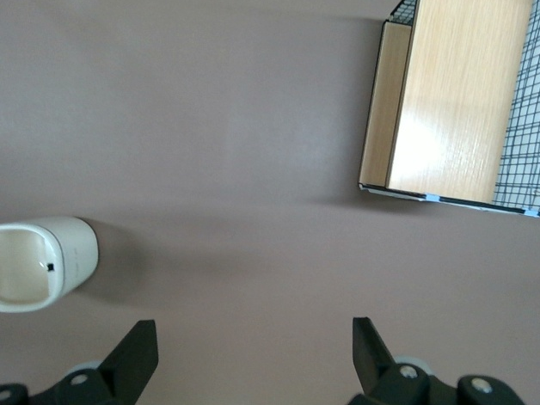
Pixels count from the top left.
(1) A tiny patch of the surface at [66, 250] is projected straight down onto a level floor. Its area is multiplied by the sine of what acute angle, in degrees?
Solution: 5°.
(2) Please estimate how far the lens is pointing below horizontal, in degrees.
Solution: 84°.
